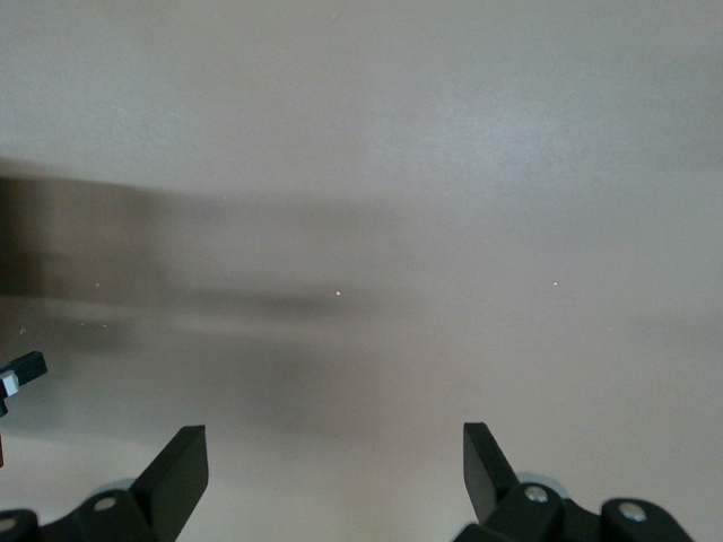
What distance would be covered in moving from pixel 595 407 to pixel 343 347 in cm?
30.7

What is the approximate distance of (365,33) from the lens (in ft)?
1.477

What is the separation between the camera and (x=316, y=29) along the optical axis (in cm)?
45.5

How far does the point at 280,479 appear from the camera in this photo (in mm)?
591

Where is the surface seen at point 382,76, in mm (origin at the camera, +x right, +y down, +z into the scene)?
(19, -207, 458)

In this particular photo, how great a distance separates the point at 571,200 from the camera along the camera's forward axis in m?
0.464

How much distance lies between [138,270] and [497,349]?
450 mm

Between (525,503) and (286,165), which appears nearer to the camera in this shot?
(525,503)

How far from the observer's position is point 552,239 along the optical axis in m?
0.476

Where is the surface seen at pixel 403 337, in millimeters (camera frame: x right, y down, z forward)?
(47, 77, 522)

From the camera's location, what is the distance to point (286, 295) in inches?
20.81

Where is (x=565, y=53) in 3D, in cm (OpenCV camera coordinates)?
(20.1, -21.9, 43.2)

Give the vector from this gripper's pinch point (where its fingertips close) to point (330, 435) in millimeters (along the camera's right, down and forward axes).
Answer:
(-33, 151, 402)

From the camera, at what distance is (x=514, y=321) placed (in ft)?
1.646

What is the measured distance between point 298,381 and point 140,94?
38.6 cm

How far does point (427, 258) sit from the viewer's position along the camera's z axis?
1.631 ft

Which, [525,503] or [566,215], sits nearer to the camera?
[525,503]

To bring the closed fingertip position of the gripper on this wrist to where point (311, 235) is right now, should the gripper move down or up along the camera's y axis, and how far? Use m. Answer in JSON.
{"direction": "up", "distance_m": 0.103}

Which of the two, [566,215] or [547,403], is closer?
[566,215]

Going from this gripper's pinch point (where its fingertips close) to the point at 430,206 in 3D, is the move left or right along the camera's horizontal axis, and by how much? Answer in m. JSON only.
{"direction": "right", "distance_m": 0.084}

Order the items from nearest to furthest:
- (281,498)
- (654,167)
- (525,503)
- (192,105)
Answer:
(525,503) → (654,167) → (192,105) → (281,498)

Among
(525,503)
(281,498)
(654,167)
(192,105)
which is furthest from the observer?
(281,498)

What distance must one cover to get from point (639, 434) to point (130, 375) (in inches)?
25.46

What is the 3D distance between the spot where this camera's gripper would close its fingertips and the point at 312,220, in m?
0.363

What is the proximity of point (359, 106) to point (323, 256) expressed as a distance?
17.1 centimetres

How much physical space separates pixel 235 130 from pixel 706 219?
1.688ft

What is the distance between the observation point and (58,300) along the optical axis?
0.569m
